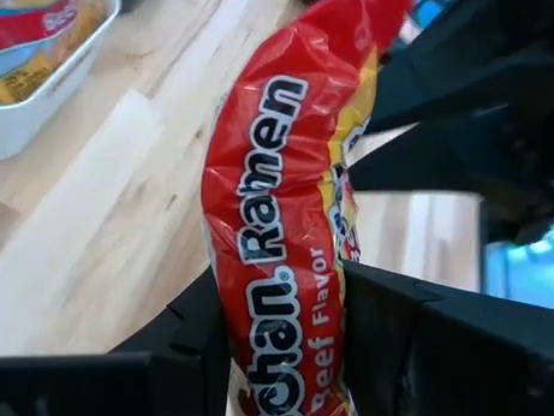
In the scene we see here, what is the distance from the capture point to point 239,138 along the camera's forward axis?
7.6cm

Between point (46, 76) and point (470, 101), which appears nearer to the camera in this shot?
point (470, 101)

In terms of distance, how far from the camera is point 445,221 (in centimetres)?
56.8

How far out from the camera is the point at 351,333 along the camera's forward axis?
88mm

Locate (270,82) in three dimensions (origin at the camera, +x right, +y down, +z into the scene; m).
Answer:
(-0.001, -0.024, 0.076)

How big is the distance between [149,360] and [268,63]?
0.193 feet

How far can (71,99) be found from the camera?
302mm

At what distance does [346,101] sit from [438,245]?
501mm

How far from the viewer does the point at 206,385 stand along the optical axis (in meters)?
0.07

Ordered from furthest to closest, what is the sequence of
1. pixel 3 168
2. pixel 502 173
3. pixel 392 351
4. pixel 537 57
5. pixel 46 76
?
pixel 3 168 > pixel 46 76 > pixel 502 173 > pixel 537 57 > pixel 392 351

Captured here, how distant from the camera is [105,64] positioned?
0.33 metres

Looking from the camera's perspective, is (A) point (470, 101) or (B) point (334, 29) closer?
(B) point (334, 29)

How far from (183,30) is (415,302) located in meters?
0.41

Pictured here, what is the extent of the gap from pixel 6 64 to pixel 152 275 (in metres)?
0.17

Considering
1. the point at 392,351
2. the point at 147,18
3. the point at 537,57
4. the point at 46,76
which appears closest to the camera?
the point at 392,351

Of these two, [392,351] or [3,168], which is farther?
[3,168]

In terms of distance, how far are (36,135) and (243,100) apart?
0.27 m

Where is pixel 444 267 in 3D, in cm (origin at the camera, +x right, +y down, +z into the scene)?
(21.6, 7.8, 52.6)

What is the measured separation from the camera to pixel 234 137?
0.250 feet

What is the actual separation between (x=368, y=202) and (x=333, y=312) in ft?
1.35

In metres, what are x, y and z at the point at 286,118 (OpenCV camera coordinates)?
(0.002, -0.017, 0.076)

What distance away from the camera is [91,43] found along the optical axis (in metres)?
0.25

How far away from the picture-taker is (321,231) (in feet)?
0.26
